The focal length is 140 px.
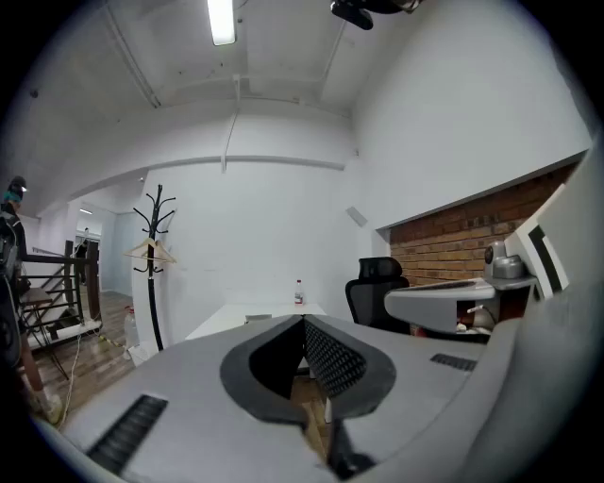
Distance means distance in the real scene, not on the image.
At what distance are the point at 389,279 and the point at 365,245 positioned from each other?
1.516ft

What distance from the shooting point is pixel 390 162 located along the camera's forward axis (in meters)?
1.033

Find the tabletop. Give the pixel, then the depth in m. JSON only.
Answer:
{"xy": [219, 322], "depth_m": 0.767}

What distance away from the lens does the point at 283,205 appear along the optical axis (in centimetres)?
134.2

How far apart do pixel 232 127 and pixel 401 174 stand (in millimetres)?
1836

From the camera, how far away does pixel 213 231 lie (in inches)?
47.58

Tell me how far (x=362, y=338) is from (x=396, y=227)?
139.4cm

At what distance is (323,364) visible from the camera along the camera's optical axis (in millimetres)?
76

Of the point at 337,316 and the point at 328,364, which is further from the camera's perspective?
the point at 337,316

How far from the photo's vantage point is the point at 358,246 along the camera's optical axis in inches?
55.02

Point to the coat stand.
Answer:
(151, 258)

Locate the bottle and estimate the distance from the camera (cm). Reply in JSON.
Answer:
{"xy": [299, 295], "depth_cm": 113.0}

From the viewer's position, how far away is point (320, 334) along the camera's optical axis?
83 mm

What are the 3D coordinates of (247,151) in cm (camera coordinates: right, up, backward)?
(-58.5, 93.9, -129.9)

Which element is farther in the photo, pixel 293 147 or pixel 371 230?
pixel 293 147

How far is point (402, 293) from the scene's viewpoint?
11.2 centimetres

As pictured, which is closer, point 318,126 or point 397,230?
point 397,230

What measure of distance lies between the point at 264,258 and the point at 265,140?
127.0 centimetres

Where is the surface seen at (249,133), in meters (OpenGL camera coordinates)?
(-0.608, 1.214, -1.332)

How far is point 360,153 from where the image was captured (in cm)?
143.4

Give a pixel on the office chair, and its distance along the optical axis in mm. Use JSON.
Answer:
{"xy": [377, 284], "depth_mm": 926}
